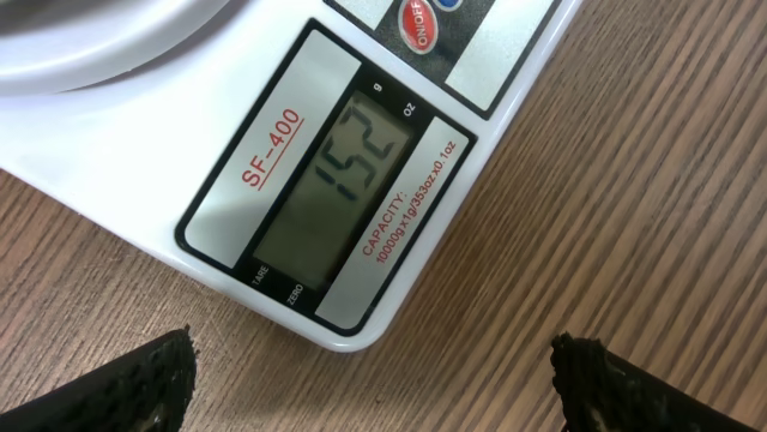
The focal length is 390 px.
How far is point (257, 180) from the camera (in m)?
0.100
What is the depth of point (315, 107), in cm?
10.1
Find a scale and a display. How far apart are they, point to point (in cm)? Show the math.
Scale: pixel (276, 156), depth ≈ 10.0 cm
Display: pixel (307, 239), depth ≈ 10.4 cm
Gap across the image ≈ 2.3 cm
Depth gap = 10.4 - 10.0 = 0.4 cm
Straight-line distance = sqrt(gap across the image^2 + depth gap^2) = sqrt(2.3^2 + 0.4^2) = 2.3 cm
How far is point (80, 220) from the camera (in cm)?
11.7
